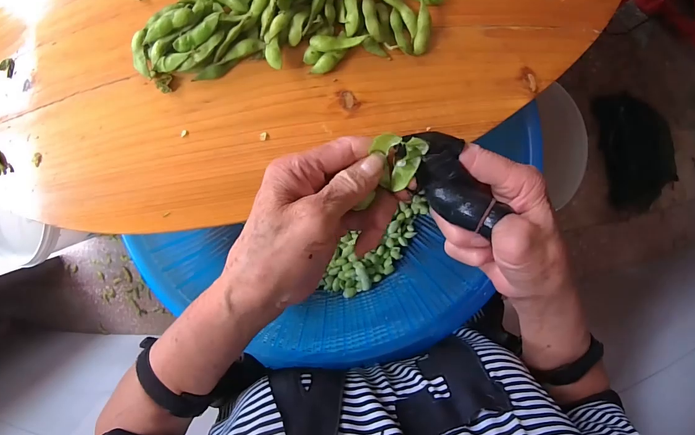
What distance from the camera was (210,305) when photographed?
0.721 ft

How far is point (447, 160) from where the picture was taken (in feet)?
0.722

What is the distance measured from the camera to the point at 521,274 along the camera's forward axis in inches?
8.33

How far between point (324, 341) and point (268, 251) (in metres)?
0.184

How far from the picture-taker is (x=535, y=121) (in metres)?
0.313

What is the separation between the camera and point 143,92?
0.898 ft

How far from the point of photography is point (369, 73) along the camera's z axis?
27.8 cm

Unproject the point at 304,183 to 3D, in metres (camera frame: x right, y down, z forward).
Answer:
(-0.025, -0.020, 0.222)

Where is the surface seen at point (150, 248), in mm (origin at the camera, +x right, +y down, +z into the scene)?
(-193, 33, 337)

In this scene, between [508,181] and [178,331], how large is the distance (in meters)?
0.238

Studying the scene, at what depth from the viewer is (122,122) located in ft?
0.899

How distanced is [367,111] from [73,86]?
0.905ft

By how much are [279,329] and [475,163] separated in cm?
25.4

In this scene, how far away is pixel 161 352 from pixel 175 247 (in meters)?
0.135

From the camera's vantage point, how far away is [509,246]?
207mm

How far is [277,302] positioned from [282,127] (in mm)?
134

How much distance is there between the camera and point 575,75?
101.8 centimetres

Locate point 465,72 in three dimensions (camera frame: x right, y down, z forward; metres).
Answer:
(0.096, -0.115, 0.279)
